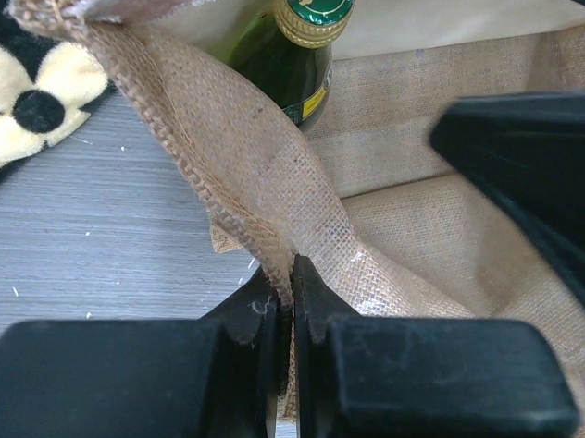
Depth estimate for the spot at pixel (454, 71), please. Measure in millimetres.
319 millimetres

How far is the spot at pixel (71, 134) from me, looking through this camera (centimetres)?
28.0 centimetres

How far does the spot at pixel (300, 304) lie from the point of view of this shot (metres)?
0.094 metres

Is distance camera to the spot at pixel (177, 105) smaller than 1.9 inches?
no

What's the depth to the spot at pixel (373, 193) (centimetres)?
30.9 centimetres

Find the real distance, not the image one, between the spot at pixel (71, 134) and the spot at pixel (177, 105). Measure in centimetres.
22.0 centimetres

